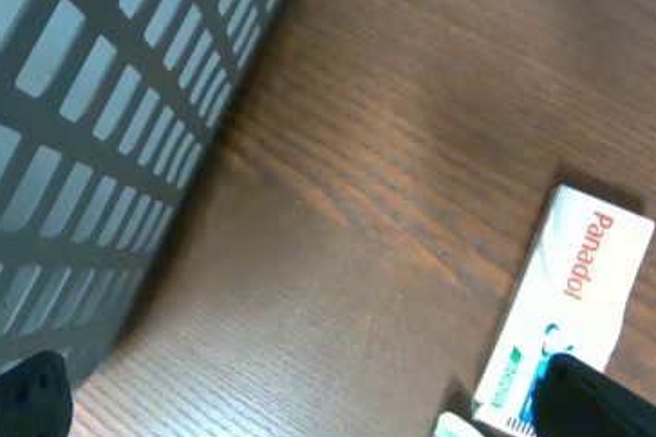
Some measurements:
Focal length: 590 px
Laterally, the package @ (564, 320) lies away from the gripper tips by 135 mm to the right.
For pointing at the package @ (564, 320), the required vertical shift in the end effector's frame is down.
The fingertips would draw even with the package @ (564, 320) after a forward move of 163 mm.
